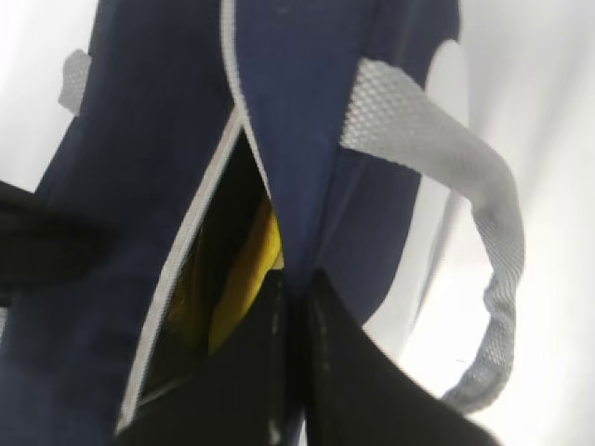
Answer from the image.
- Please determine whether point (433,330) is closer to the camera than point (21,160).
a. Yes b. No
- a
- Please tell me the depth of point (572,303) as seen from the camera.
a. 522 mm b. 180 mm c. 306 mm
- c
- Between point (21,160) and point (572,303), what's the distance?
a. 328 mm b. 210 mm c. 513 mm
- c
